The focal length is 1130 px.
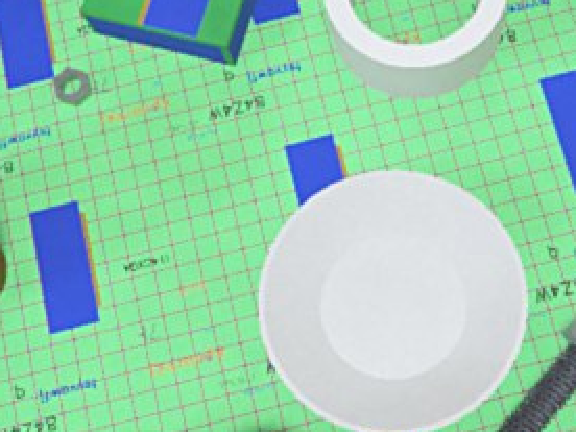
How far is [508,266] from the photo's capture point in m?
0.593

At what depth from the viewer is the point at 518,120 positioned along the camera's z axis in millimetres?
634

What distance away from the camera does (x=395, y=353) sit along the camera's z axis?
0.604 m

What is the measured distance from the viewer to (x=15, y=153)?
0.668 meters
